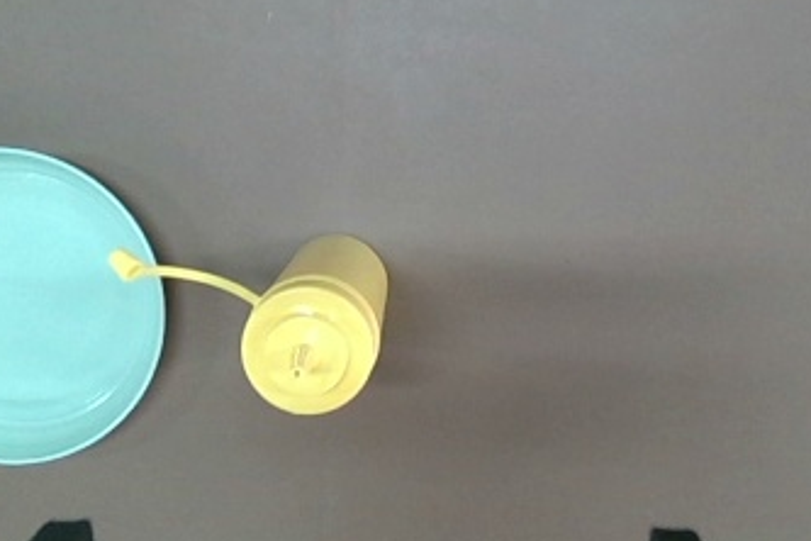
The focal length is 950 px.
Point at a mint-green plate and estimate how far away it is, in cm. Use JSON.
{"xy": [1, 337], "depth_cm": 59.6}
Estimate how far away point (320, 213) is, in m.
0.591
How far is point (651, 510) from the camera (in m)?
0.610
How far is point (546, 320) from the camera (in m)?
0.597
